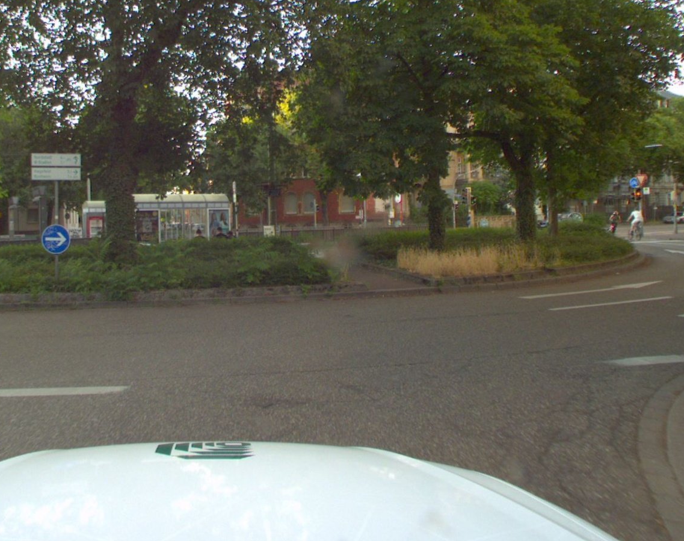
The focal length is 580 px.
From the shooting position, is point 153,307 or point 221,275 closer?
point 153,307

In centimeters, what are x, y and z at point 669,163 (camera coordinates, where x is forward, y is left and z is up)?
(8030, -3696, 1296)

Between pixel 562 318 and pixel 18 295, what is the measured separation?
9373 mm

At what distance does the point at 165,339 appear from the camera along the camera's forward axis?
7374 mm

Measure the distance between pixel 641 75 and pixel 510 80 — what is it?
7.19 m

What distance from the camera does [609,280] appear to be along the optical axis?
1574 cm

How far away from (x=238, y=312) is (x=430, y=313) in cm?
308

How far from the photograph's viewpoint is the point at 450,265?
14299 millimetres

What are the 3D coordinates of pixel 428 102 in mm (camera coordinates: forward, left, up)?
(16648, -2169, 4557)

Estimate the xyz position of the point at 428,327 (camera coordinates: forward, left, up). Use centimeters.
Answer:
(868, -106, -75)

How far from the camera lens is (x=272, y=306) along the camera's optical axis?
10743mm

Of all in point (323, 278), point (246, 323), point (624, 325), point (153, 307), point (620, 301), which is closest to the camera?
point (246, 323)

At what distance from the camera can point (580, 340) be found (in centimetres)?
811

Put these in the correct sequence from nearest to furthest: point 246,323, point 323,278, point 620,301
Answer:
point 246,323
point 620,301
point 323,278

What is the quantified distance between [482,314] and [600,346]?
216cm

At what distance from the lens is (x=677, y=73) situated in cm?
1758

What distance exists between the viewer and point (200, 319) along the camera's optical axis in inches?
361

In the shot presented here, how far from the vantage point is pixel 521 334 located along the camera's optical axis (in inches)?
326

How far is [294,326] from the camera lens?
8.51 m

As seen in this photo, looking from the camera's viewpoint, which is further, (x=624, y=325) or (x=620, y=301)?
(x=620, y=301)

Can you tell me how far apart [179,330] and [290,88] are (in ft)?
21.9

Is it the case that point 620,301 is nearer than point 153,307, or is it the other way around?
point 153,307

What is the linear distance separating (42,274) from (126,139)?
3710 millimetres
